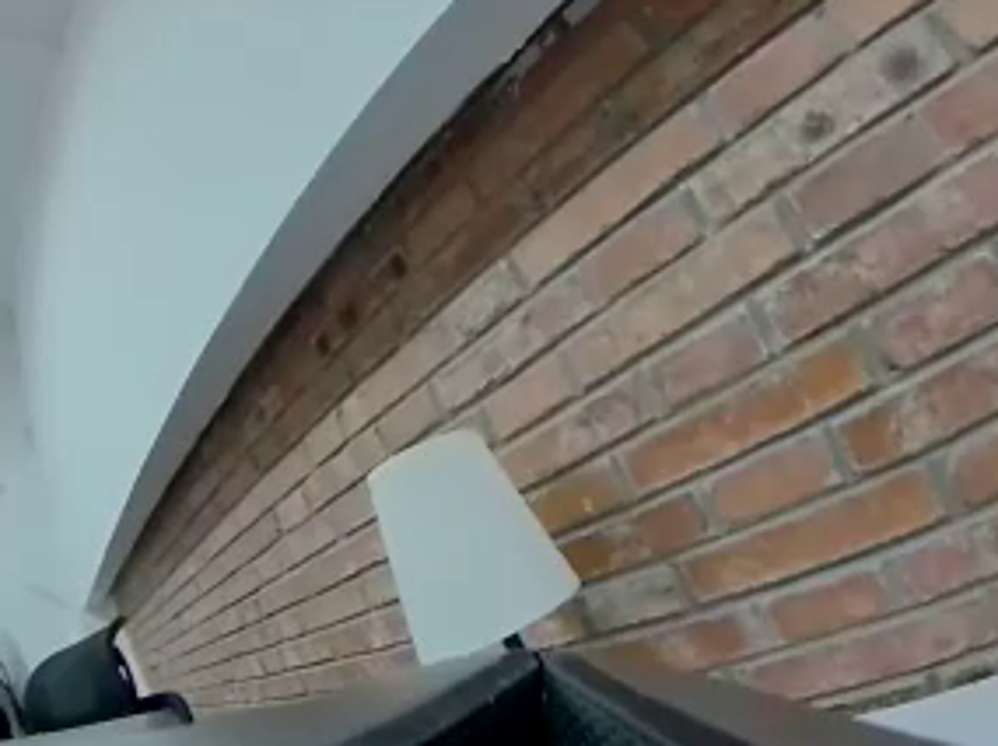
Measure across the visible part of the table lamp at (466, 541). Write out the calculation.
Physical span ≈ 12.6 cm
Edges: (395, 563), (536, 520)
Apparent span = √((536 − 395)² + (563 − 520)²) = 147 px
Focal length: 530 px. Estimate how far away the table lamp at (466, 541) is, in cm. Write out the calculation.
Distance from the camera = focal length × physical span ÷ apparent span = 530 × 12.6 ÷ 147 = 45.4 cm
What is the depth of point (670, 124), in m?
0.43
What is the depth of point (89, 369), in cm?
114.2
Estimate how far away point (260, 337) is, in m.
0.74
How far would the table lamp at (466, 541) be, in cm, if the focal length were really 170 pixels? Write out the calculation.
Distance from the camera = focal length × physical span ÷ apparent span = 170 × 12.6 ÷ 147 = 14.6 cm
